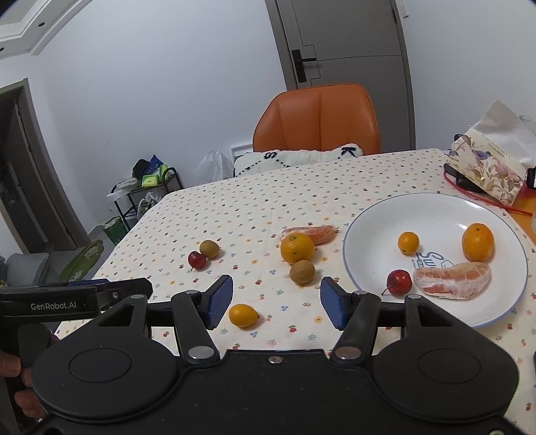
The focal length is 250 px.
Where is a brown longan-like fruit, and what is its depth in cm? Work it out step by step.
Position in the image: (302, 272)
Endpoints: (290, 279), (314, 266)
Size in pixels = √((314 − 290)² + (279 − 266)²) = 27 px
Actual size ≈ 2.8 cm
Depth = focal length × actual size / size in pixels = 250 × 2.8 / 27 = 25.9 cm
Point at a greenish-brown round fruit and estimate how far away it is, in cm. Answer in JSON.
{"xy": [209, 249], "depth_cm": 33.4}
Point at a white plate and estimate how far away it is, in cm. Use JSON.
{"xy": [368, 227], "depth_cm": 27.8}
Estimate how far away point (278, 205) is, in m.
0.432
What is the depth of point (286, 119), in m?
0.871
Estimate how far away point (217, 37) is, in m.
1.354
